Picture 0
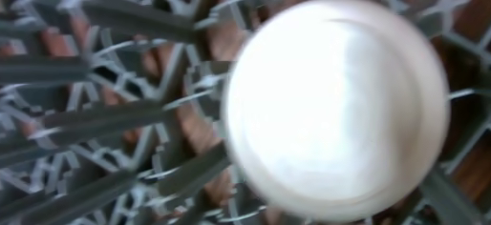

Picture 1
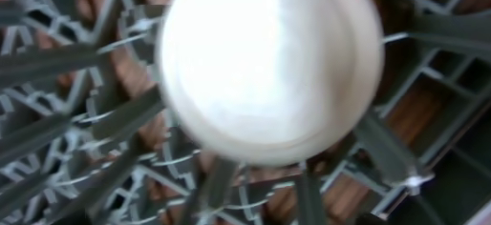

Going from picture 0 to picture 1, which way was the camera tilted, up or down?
down
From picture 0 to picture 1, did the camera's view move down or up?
down
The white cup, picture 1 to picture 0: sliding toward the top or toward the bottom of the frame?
toward the bottom
